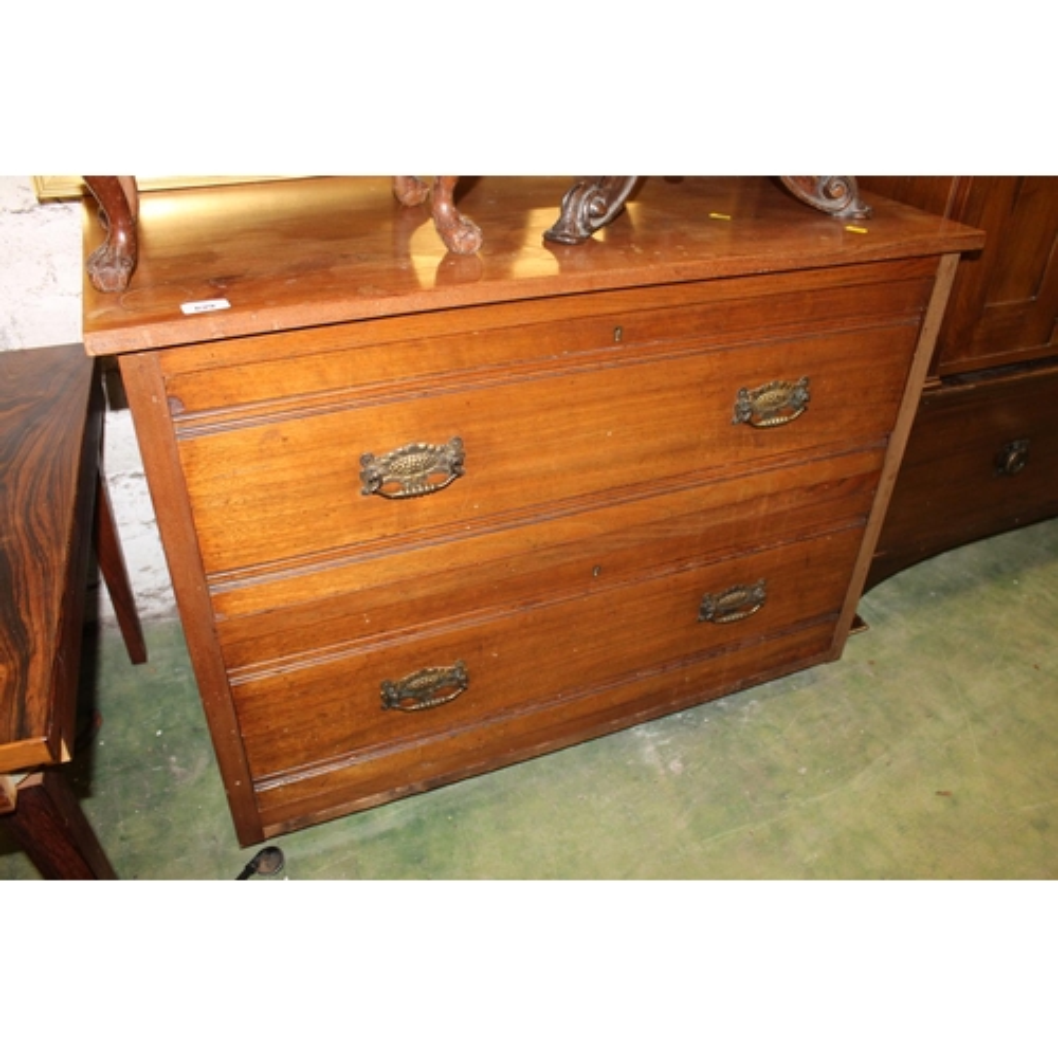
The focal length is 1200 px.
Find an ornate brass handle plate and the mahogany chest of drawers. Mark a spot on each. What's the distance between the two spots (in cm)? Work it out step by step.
Ornate brass handle plate: at (411, 470), depth: about 139.8 cm
Mahogany chest of drawers: at (504, 464), depth: about 145.8 cm
Offset in the image plane: about 10.8 cm
Depth offset = 145.8 - 139.8 = 6.0 cm
Total distance = sqrt(offset in the image plane^2 + depth offset^2) = sqrt(10.8^2 + 6.0^2) = 12.4 cm
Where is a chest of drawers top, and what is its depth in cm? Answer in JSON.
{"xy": [415, 274], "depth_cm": 133.4}
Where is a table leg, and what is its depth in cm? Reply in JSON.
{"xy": [117, 574], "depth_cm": 185.8}
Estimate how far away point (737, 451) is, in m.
1.620
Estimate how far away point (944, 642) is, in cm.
207.5
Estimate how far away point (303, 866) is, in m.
1.640
